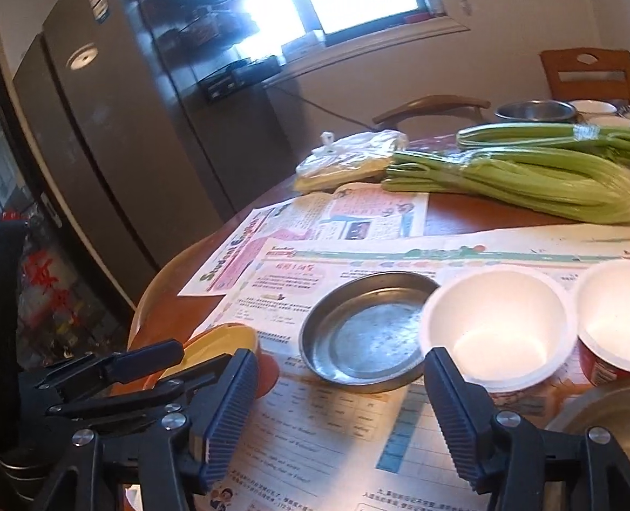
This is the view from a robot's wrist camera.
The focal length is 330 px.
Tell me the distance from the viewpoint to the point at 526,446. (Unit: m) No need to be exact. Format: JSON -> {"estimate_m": 0.06}
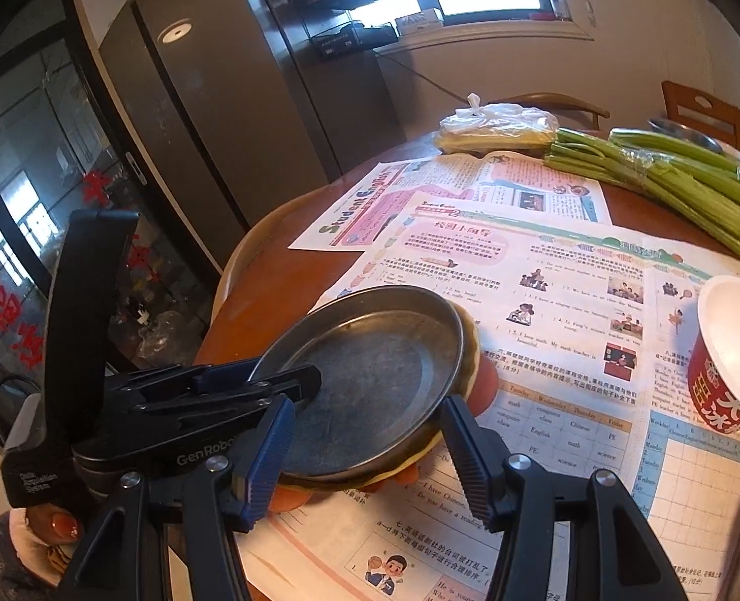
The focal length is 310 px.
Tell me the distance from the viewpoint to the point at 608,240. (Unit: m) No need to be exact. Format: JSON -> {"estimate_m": 0.23}
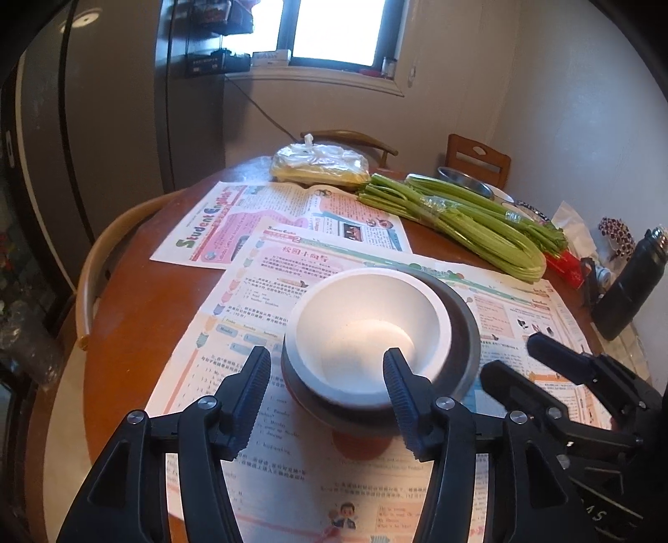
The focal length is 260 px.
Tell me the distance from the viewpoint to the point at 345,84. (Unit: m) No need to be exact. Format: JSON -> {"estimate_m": 1.00}
